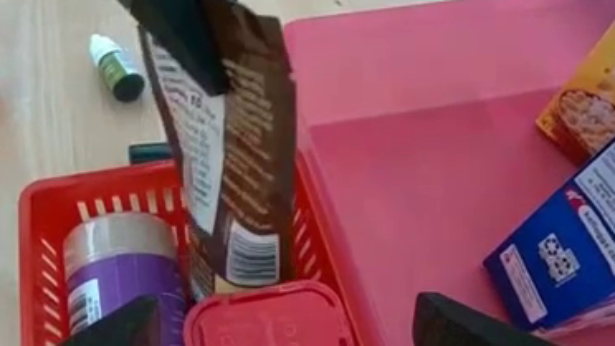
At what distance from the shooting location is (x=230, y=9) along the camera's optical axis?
0.135m

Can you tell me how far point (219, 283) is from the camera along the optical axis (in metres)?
0.180

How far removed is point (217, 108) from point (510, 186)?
0.662ft

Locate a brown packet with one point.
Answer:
(228,154)

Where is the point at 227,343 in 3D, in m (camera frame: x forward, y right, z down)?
(0.145, -0.023, 0.048)

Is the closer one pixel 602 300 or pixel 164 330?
pixel 164 330

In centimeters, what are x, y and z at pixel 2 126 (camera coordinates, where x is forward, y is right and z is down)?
(27.7, -16.8, -2.6)

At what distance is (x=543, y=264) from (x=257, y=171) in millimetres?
136

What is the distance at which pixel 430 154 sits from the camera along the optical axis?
309mm

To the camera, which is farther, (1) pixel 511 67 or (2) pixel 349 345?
(1) pixel 511 67

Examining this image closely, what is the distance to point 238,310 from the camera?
0.151 metres

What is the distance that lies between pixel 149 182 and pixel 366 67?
0.135 meters

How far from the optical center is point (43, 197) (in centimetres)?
19.5

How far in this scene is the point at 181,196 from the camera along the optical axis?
212mm

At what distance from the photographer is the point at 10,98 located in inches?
11.39

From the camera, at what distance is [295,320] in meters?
0.152

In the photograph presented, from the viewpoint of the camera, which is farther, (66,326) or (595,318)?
(595,318)

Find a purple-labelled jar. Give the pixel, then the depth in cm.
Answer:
(111,278), 18.7 cm

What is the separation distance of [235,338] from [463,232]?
0.168 metres
